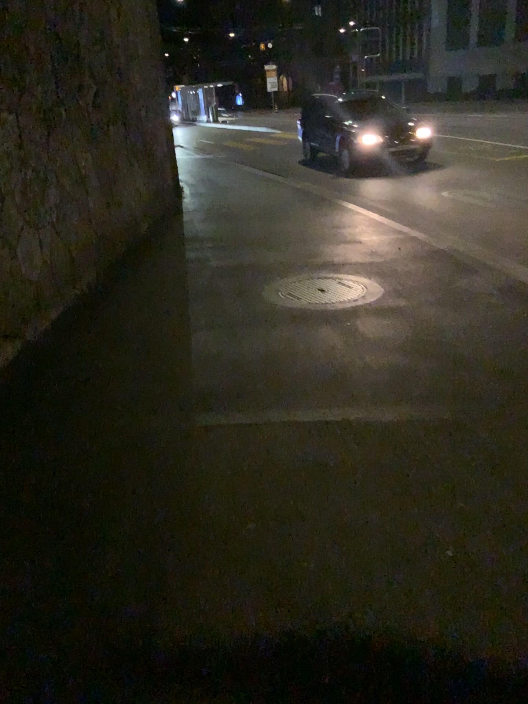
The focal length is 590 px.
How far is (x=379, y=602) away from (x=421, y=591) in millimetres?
145

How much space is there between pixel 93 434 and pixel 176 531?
885mm

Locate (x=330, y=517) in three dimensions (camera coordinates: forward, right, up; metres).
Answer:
(2.21, 0.25, -0.65)

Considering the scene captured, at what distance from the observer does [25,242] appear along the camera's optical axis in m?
4.05

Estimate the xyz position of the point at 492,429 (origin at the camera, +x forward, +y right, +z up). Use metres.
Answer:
(2.73, 1.07, -0.40)

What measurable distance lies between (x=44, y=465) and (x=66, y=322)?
6.75 feet

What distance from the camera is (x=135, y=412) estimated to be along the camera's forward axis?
120 inches

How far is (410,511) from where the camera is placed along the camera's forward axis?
7.26 ft

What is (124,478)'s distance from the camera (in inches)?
98.0

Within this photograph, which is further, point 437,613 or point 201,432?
point 201,432

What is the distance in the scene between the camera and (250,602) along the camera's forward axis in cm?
183

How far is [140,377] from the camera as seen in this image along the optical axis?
3475mm

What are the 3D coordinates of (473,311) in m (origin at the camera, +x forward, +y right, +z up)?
(4.21, 1.51, 0.24)

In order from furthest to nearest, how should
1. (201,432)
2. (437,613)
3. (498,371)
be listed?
(498,371), (201,432), (437,613)

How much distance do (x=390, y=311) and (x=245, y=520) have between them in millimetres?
2490

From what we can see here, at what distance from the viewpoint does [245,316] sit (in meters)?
4.34

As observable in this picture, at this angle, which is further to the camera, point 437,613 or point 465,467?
point 465,467

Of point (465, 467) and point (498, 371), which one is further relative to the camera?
point (498, 371)

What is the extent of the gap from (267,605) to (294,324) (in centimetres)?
250

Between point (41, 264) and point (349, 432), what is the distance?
274 centimetres

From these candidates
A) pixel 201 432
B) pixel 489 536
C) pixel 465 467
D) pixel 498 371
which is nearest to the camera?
pixel 489 536

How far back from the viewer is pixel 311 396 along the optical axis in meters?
3.15

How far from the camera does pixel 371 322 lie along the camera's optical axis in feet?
13.5
